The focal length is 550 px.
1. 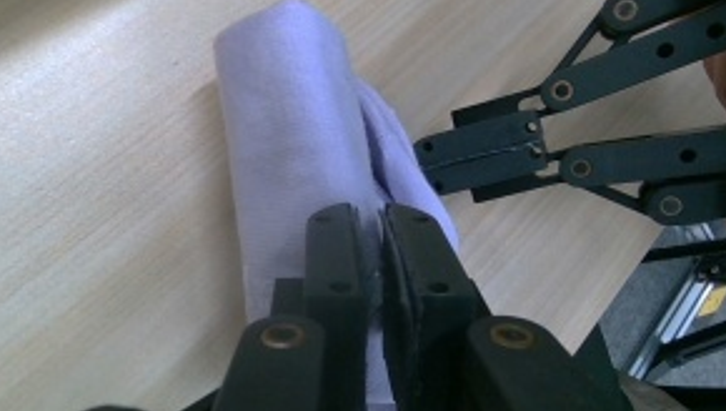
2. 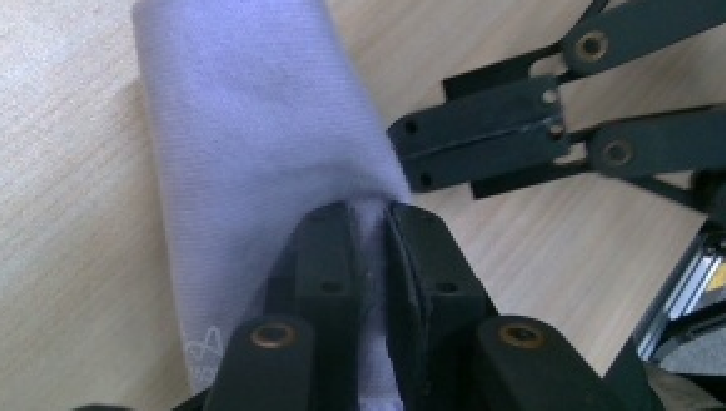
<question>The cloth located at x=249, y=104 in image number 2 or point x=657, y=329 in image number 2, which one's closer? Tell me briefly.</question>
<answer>The cloth located at x=249, y=104 in image number 2, by the look of it.</answer>
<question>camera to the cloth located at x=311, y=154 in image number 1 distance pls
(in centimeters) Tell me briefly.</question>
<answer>Close to 9.7 centimeters.</answer>
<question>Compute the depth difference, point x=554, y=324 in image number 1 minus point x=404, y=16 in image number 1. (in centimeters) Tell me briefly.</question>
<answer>It's 2.8 centimeters deeper.</answer>
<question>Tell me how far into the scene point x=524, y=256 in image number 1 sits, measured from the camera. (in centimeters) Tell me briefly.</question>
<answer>It's about 20.5 centimeters away.</answer>
